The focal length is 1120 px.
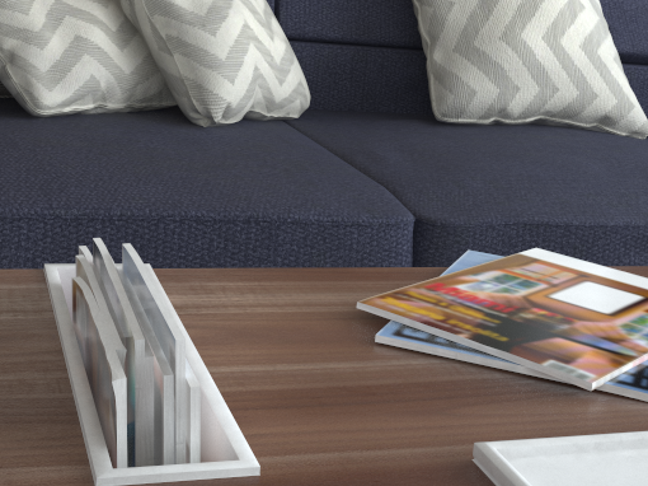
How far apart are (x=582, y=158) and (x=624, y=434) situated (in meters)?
1.28

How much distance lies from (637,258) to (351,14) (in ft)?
3.17

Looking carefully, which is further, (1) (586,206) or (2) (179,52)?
(2) (179,52)

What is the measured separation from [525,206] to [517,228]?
6cm

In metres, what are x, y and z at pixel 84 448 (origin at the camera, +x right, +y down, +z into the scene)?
(-0.14, 0.12, 0.69)

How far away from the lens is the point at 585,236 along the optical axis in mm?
1628

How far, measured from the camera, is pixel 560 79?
7.39ft

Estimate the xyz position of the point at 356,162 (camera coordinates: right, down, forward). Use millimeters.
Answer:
(53, -132, 1859)

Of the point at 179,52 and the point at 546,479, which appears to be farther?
the point at 179,52

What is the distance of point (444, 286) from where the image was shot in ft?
3.36

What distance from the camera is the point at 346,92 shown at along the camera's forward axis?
7.87 feet

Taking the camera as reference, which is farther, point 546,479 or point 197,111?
point 197,111

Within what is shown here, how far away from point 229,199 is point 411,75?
1.03m

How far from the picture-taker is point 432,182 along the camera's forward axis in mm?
1724

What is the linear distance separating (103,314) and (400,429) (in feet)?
0.70

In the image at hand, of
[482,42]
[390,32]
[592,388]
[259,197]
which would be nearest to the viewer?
[592,388]

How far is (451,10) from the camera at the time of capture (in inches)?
88.8

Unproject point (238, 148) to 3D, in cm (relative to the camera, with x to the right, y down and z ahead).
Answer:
(-14, -15, 182)

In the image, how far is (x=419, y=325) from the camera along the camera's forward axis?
923 mm

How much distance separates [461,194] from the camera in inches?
66.3

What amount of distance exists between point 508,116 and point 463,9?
0.79 feet

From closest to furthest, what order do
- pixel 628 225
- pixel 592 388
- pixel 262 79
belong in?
pixel 592 388, pixel 628 225, pixel 262 79

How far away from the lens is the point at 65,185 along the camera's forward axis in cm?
146
